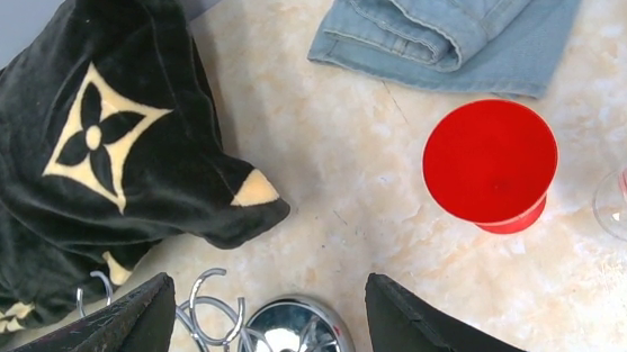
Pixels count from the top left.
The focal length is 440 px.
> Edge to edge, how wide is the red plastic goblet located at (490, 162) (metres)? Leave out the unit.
0.082
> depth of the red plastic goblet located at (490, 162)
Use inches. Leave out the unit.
11.6
